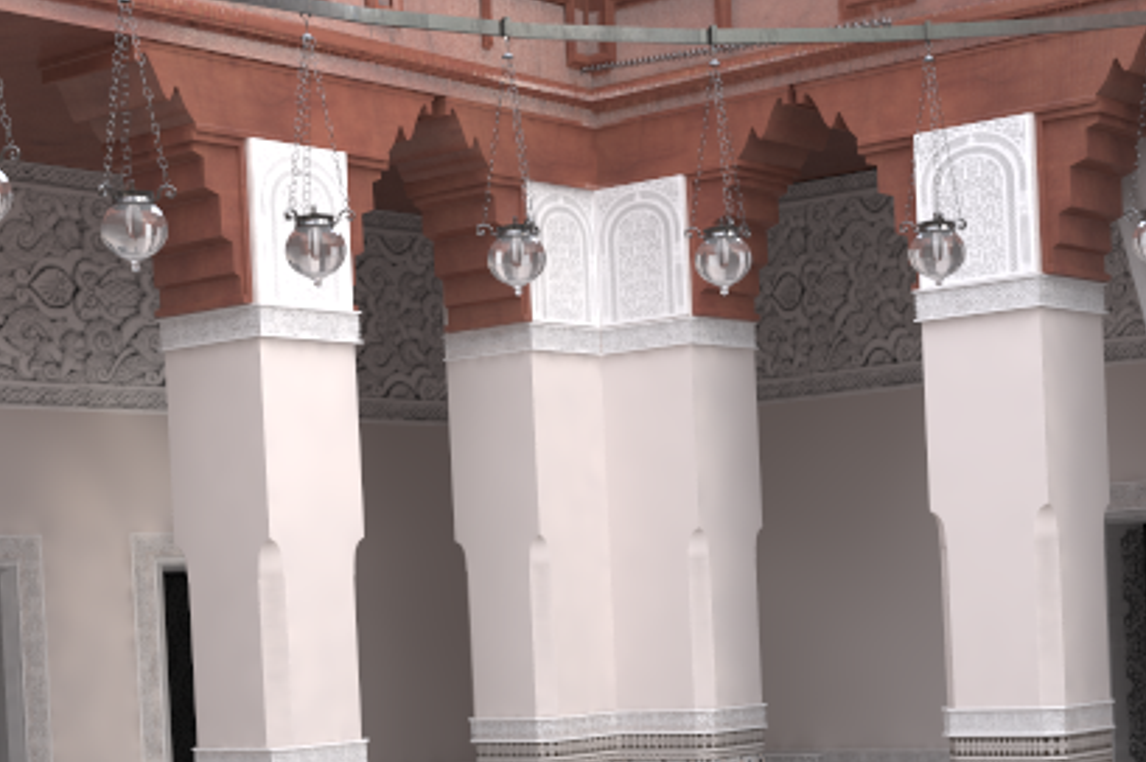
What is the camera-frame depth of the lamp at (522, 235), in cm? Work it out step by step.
Edge pixels: (499, 23), (539, 278)
Real span parallel to the image plane: about 34.8 cm
Span in the image = sqrt((539 - 499)^2 + (278 - 23)^2) = 258 px
Focal length: about 2480 px
Depth = focal length * real span / span in the image = 2480 * 34.8 / 258 = 334.5 cm
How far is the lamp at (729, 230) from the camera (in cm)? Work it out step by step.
Edge pixels: (707, 26), (748, 273)
Real span parallel to the image plane: about 34.9 cm
Span in the image = sqrt((748 - 707)^2 + (273 - 26)^2) = 250 px
Depth = focal length * real span / span in the image = 2480 * 34.9 / 250 = 346.2 cm
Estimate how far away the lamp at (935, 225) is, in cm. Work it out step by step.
Edge pixels: (921, 39), (960, 269)
Real span parallel to the image plane: about 32.9 cm
Span in the image = sqrt((960 - 921)^2 + (269 - 39)^2) = 233 px
Depth = focal length * real span / span in the image = 2480 * 32.9 / 233 = 350.2 cm
